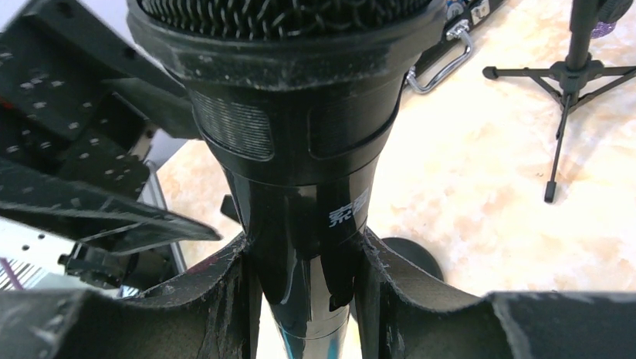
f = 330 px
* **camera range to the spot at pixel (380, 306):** 8.1 cm
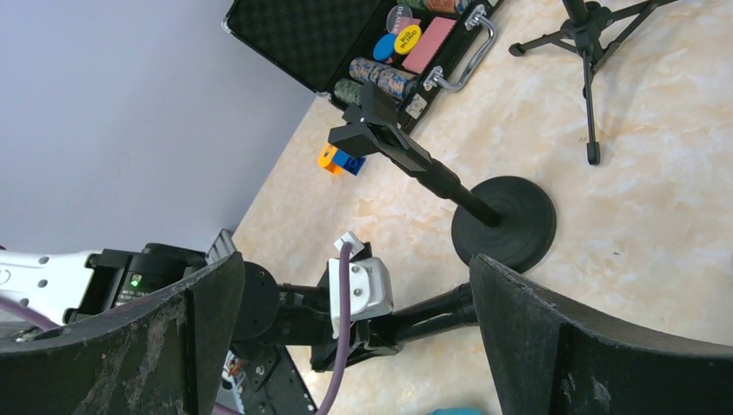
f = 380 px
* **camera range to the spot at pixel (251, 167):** 83.8 cm
